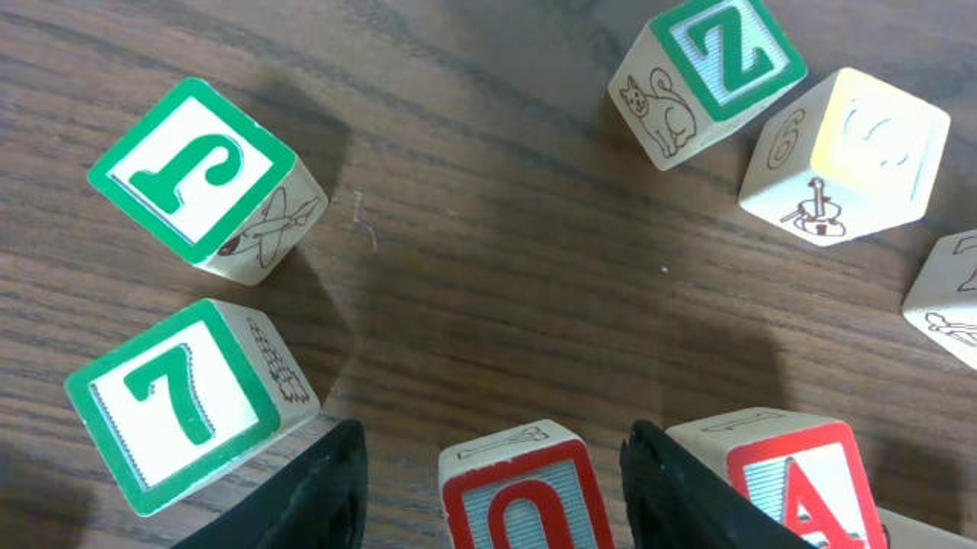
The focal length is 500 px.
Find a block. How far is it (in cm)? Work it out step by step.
Location: (199, 394)
Edges: (151, 327), (233, 467)
Size in pixels = sqrt((233 - 151)**2 + (467 - 327)**2) = 162 px
True size ~ 3.1 cm
Distance = focal length * true size / size in pixels = 500 * 3.1 / 162 = 9.6 cm
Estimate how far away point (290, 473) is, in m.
0.07
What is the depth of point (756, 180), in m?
0.14
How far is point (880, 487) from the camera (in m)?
0.13
